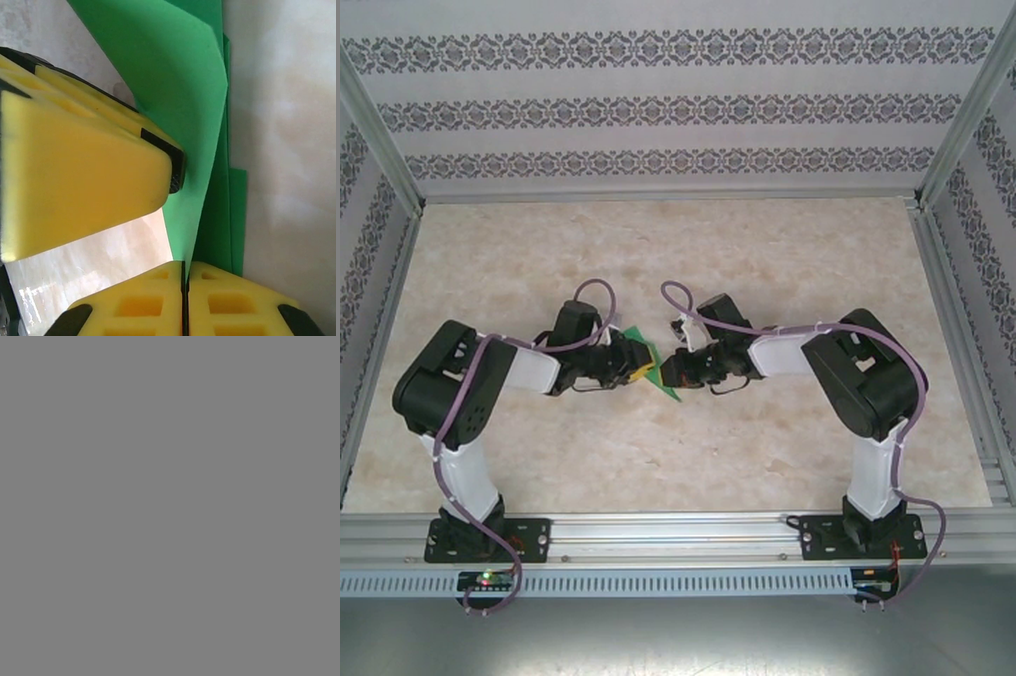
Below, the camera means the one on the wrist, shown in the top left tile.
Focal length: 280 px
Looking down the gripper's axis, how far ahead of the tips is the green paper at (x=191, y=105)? 2.2 centimetres
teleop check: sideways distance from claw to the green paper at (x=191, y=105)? right by 0.2 centimetres
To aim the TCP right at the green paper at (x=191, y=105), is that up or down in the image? up
